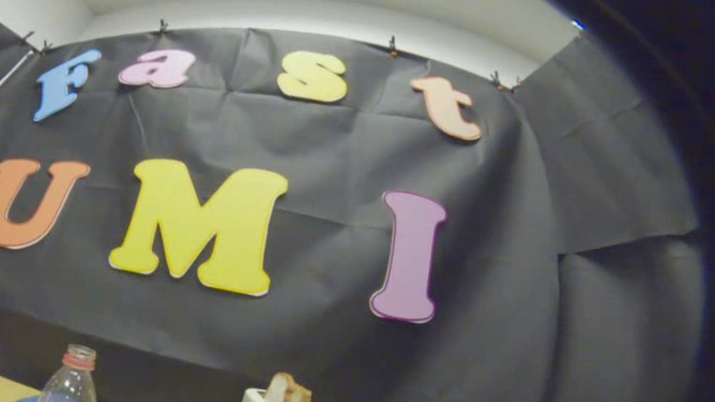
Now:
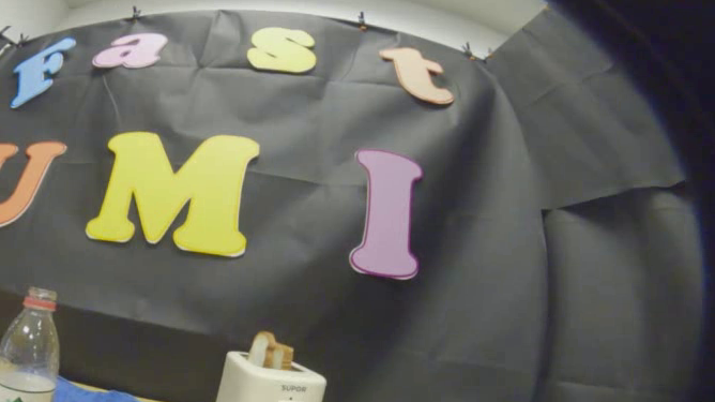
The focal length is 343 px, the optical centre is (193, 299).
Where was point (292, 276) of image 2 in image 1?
[313, 316]
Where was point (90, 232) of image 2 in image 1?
[113, 260]
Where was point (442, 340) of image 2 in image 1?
[451, 380]
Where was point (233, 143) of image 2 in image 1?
[262, 177]
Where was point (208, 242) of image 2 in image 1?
[232, 280]
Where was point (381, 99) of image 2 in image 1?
[410, 133]
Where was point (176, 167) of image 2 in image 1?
[202, 200]
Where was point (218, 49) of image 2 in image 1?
[248, 72]
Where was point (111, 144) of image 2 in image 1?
[137, 170]
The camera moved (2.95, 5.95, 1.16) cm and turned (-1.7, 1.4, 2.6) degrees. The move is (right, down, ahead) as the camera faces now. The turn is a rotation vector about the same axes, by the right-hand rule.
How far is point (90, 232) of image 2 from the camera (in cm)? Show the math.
In image 1: (113, 260)
Lens distortion: too large to triangulate
Estimated depth ≈ 75.0 cm
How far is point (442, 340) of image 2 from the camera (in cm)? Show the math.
In image 1: (451, 380)
Lens distortion: too large to triangulate
Estimated depth ≈ 57.0 cm
